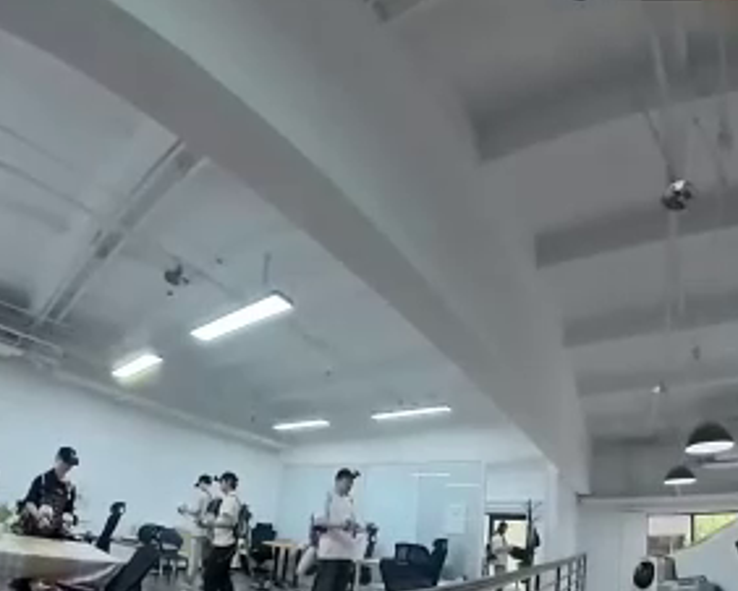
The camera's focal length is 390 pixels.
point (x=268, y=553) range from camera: 4880 mm
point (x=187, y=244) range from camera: 3573 mm
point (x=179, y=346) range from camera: 5322 mm
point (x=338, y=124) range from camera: 1280 mm
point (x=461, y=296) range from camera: 1825 mm
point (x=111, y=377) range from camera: 4946 mm
